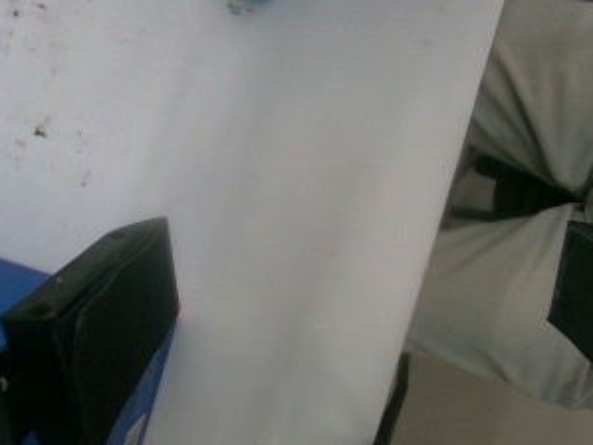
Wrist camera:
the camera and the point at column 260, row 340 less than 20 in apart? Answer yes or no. yes
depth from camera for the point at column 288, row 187 around 273 mm
